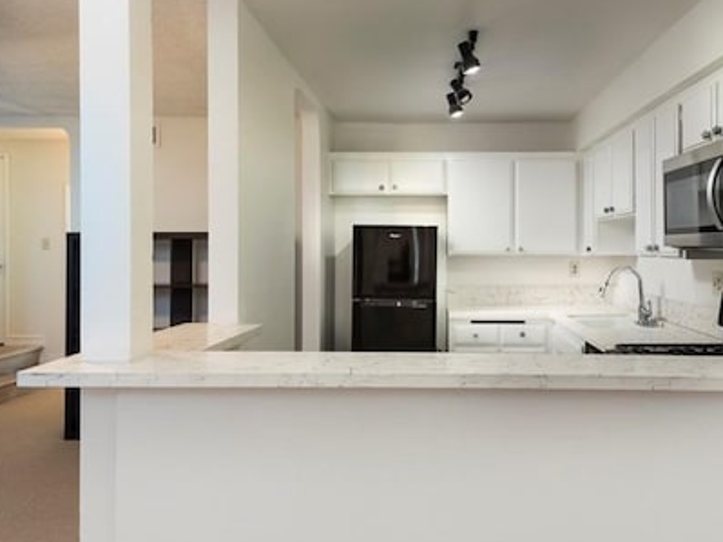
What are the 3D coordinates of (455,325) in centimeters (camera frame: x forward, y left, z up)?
(409, -76, -43)

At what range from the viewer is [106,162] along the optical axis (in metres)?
1.56

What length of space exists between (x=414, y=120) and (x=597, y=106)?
161cm

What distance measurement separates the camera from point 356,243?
13.6 feet

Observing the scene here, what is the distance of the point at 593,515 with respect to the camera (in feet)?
4.52

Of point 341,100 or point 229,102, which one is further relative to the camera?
point 341,100

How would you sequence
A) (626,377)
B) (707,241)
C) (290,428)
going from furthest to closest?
(707,241)
(290,428)
(626,377)

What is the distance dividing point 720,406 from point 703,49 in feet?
5.18

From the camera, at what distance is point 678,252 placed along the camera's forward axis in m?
2.45

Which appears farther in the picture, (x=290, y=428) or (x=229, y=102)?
(x=229, y=102)

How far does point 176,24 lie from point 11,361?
4576 mm

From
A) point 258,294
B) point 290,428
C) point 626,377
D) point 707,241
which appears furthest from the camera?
point 258,294

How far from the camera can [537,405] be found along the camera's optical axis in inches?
54.7

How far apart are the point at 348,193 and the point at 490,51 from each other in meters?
2.01

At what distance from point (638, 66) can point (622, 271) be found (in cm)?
177

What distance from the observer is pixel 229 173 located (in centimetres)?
226

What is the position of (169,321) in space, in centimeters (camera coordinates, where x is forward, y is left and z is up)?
(483, 162, -43)

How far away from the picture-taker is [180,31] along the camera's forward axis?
112 inches

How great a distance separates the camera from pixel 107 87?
1.54 metres

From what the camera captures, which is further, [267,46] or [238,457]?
[267,46]

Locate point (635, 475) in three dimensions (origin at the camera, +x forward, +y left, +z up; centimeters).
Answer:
(135, -75, -56)

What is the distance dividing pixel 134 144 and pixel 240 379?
735mm

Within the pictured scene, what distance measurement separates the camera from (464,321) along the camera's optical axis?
4.07 metres
